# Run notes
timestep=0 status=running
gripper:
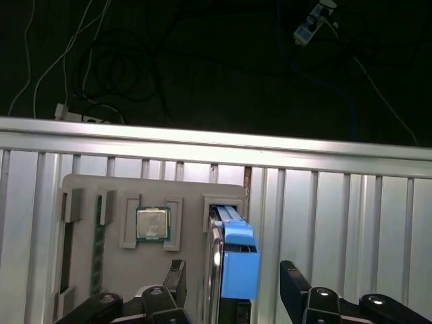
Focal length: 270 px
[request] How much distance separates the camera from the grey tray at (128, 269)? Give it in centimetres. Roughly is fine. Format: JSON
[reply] {"value_cm": 30}
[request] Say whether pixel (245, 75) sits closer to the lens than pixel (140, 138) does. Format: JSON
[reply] {"value": false}
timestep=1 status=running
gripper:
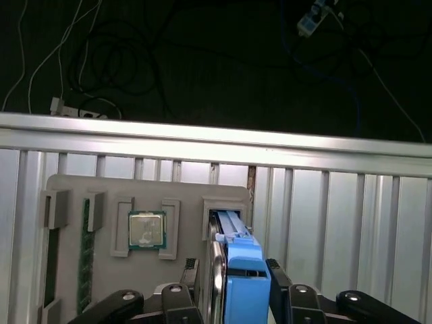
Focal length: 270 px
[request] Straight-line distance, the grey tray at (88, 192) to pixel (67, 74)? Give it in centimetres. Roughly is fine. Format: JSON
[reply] {"value_cm": 108}
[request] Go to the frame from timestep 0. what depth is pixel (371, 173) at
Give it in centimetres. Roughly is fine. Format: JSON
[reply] {"value_cm": 32}
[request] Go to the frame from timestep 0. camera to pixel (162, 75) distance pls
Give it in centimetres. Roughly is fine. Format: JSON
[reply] {"value_cm": 115}
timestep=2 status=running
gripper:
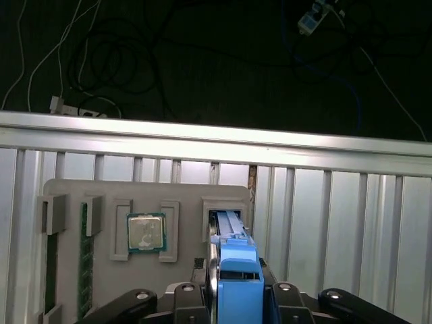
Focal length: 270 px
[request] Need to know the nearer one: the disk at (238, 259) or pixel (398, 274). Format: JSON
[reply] {"value": "disk at (238, 259)"}
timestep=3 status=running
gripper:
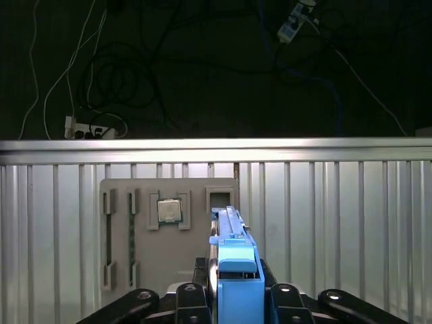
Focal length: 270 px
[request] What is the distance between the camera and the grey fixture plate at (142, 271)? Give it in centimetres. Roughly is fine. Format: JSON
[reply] {"value_cm": 40}
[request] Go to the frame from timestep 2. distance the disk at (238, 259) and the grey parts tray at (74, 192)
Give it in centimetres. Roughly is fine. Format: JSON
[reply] {"value_cm": 20}
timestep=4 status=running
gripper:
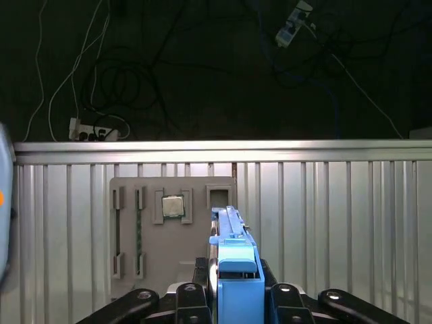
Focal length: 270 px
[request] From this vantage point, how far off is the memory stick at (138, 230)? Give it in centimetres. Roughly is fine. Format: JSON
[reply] {"value_cm": 43}
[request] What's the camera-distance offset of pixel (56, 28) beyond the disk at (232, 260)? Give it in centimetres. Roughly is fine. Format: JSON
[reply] {"value_cm": 117}
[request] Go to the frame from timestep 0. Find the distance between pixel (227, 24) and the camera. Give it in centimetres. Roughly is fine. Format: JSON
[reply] {"value_cm": 116}
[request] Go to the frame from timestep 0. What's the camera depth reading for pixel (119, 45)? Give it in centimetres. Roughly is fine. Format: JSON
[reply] {"value_cm": 115}
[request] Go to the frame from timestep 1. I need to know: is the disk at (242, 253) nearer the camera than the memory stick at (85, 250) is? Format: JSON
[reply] {"value": true}
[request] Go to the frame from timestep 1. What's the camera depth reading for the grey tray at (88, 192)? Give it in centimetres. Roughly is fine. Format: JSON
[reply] {"value_cm": 25}
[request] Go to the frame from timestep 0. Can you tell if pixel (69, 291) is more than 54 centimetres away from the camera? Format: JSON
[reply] {"value": false}
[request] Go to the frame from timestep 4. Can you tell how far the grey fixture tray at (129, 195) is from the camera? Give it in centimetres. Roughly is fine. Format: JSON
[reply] {"value_cm": 44}
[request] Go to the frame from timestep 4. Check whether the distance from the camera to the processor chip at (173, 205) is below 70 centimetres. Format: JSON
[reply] {"value": true}
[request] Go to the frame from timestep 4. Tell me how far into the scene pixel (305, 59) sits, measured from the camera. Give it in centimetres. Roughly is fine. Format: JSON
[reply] {"value_cm": 132}
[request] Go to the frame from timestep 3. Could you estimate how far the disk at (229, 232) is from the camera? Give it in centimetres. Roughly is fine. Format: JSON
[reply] {"value_cm": 16}
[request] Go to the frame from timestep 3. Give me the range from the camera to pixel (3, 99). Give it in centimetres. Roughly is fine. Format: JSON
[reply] {"value_cm": 124}
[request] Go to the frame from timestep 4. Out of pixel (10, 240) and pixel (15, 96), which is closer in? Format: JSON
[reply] {"value": "pixel (10, 240)"}
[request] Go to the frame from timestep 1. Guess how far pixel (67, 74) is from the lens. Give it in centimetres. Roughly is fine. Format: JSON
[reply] {"value_cm": 111}
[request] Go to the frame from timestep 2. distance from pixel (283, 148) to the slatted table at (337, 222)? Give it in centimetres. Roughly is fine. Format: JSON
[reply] {"value_cm": 10}
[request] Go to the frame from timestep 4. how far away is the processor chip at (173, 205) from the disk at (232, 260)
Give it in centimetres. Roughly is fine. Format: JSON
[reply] {"value_cm": 32}
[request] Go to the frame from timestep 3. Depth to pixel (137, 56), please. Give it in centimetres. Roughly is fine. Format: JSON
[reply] {"value_cm": 125}
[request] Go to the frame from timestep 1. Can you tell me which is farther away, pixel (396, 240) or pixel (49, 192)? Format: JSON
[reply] {"value": "pixel (396, 240)"}
